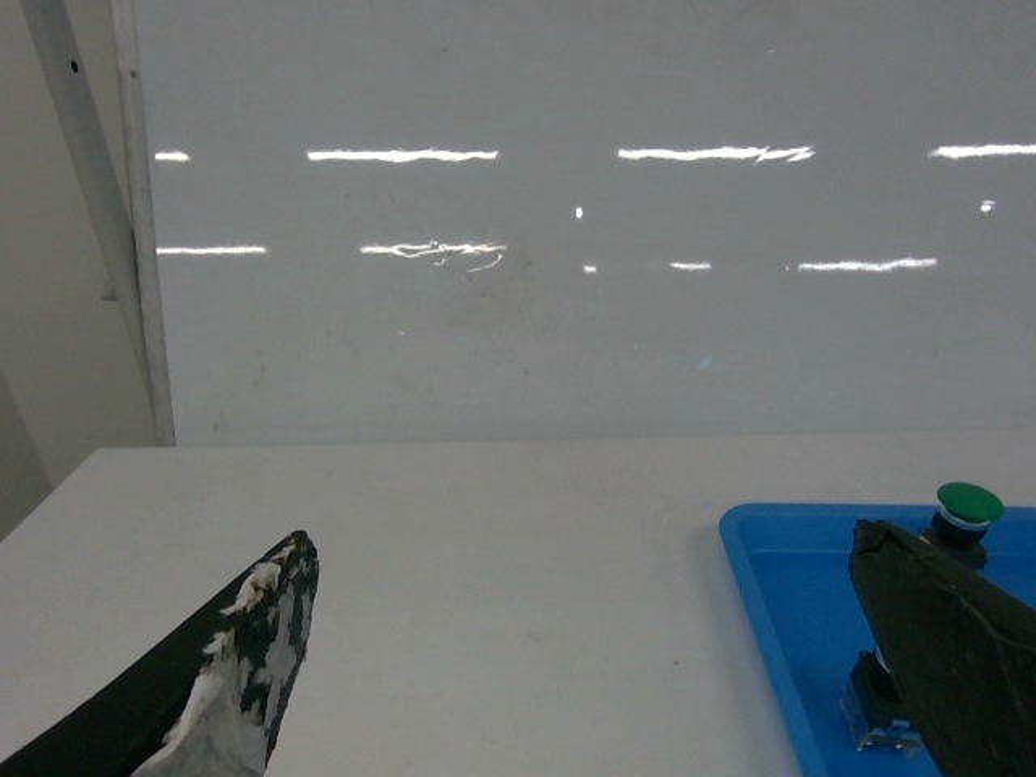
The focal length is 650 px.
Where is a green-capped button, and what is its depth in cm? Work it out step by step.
Position in the image: (968, 502)
Opposite edges: (941, 502), (1001, 502)
Size in pixels = 1001 - 941 = 60 px
Physical size ≈ 4.0 cm
Depth = focal length * physical size / size in pixels = 650 * 4.0 / 60 = 43.3 cm
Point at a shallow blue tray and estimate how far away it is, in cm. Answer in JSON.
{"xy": [785, 549], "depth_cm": 48.8}
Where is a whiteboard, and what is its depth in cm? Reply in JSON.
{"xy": [450, 219], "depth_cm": 61.8}
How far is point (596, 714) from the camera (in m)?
0.38
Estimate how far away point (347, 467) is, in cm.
60.2
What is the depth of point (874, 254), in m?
0.64
